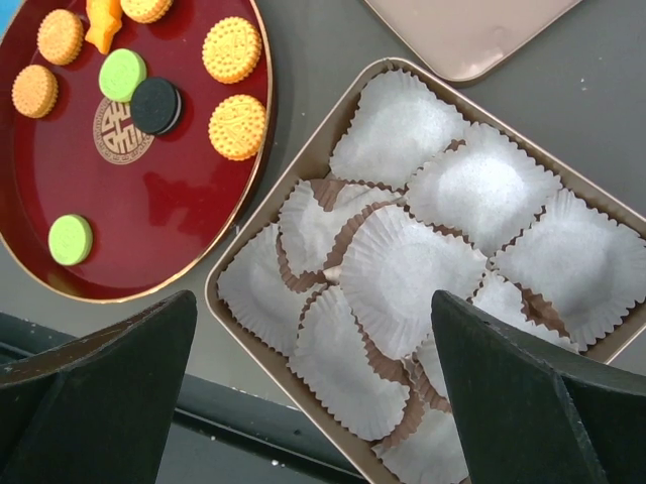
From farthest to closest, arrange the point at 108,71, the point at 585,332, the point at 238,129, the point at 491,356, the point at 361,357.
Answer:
the point at 108,71 > the point at 238,129 > the point at 361,357 > the point at 585,332 > the point at 491,356

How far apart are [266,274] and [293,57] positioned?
162 mm

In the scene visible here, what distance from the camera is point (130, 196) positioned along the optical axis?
33.0 centimetres

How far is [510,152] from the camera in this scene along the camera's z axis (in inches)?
8.36

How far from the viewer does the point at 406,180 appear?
0.247 meters

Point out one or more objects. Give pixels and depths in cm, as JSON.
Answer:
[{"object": "tin", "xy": [313, 407], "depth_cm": 23.0}]

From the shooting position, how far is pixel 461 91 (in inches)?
9.98

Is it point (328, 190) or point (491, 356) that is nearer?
point (491, 356)

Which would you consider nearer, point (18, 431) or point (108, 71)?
point (18, 431)

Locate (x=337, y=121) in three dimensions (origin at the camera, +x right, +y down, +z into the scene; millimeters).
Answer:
(9, -74, 236)

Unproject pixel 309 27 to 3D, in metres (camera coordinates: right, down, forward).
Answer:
(-0.010, -0.160, 0.289)

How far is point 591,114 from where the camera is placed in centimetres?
22.9

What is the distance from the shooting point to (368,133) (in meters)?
0.255

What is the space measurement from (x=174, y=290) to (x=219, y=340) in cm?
5.6

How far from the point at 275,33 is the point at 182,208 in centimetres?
15.2

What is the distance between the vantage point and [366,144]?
0.257 meters

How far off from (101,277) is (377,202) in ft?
0.809

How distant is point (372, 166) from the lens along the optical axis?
0.840ft
